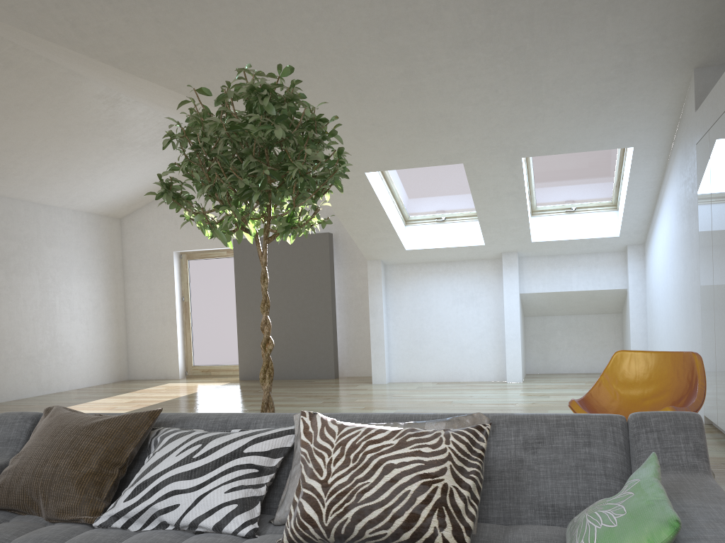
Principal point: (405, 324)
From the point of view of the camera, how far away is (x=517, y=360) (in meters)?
8.25

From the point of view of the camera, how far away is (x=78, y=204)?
9618 mm

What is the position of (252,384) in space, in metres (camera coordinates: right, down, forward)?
(-2.26, 0.90, 9.25)

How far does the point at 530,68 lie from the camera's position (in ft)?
16.7

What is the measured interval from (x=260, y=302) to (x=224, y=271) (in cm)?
117

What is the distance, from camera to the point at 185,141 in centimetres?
241

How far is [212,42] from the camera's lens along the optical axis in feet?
16.4

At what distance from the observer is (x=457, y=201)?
7.83 meters

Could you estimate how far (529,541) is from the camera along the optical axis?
1635 mm

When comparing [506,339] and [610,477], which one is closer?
[610,477]

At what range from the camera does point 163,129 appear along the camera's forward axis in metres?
8.53

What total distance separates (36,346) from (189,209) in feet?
25.8

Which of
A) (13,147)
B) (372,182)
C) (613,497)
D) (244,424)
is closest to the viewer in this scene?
(613,497)

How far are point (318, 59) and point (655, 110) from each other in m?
2.93

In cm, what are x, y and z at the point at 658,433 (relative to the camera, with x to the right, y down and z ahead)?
(73, 32, 181)

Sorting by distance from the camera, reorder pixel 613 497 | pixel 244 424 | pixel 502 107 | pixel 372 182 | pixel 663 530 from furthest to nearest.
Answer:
pixel 372 182, pixel 502 107, pixel 244 424, pixel 613 497, pixel 663 530

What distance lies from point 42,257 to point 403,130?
6.19m

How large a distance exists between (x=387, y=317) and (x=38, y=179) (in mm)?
5049

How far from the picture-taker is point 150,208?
34.9 feet

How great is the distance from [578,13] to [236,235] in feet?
10.8

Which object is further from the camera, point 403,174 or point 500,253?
point 500,253

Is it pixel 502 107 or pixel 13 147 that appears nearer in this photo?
pixel 502 107

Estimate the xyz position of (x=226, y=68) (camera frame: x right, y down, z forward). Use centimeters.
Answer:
(-150, -214, 526)
